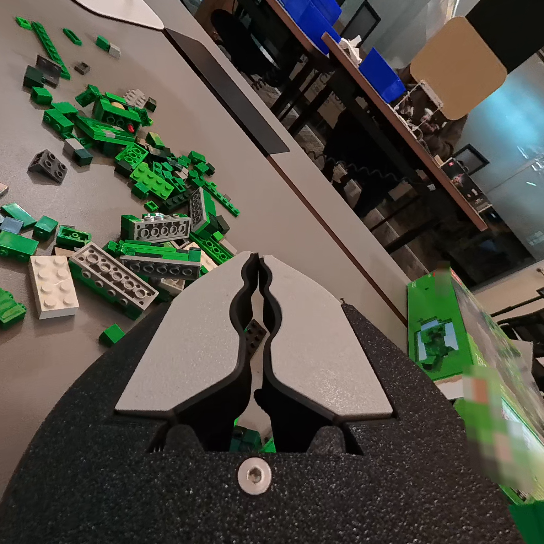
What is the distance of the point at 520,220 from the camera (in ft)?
10.591

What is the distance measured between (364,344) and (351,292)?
315 mm

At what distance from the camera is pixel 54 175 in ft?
0.594

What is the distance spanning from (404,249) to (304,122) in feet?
7.833

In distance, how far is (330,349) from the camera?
0.079 meters

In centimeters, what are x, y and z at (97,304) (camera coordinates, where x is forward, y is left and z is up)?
(16.1, 10.1, -1.9)

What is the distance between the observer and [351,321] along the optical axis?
8.9 cm

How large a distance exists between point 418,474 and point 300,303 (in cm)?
5.3

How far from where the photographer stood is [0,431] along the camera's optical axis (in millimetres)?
109

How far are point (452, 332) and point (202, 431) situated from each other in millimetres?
394

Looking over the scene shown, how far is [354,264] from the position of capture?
0.446 m

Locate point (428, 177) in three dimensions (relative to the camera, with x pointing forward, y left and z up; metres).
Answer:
(1.517, -0.796, 0.480)

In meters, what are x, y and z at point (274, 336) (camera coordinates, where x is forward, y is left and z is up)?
(0.083, -0.001, -0.019)

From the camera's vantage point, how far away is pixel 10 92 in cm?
19.7

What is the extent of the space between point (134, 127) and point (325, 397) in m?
0.284

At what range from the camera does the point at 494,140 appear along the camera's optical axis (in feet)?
10.044

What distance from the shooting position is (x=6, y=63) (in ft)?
0.683

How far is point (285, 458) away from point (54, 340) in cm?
14.1

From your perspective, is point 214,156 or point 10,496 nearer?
point 10,496

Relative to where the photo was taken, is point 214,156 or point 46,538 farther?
point 214,156
